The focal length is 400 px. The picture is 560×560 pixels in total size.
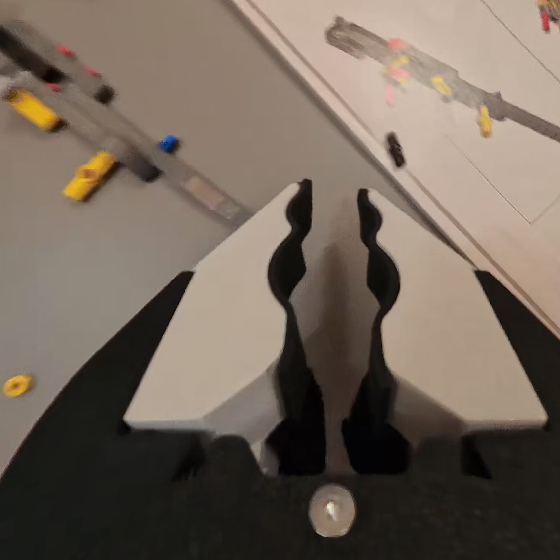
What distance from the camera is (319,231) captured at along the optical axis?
18.2 cm

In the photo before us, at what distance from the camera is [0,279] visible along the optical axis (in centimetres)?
19.2

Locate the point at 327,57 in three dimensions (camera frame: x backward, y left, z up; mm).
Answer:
(-179, -24, 107)

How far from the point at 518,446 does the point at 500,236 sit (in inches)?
5.49

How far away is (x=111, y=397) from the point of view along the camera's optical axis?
0.075 meters

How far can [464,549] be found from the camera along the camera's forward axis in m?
0.047

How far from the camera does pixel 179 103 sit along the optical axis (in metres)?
0.188

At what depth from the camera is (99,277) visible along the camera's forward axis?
18.9cm

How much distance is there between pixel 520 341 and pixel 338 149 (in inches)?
5.28

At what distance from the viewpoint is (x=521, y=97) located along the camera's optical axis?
17.2 cm

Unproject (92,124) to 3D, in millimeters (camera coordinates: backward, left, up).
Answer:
(-184, 80, 70)

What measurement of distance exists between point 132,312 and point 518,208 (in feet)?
0.594

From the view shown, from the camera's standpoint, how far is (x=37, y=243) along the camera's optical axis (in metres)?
0.191

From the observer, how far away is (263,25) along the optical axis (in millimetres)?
182

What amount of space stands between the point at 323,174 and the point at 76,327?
0.126 meters

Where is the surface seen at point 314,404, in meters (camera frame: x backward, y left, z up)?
(-0.180, -0.017, -0.052)
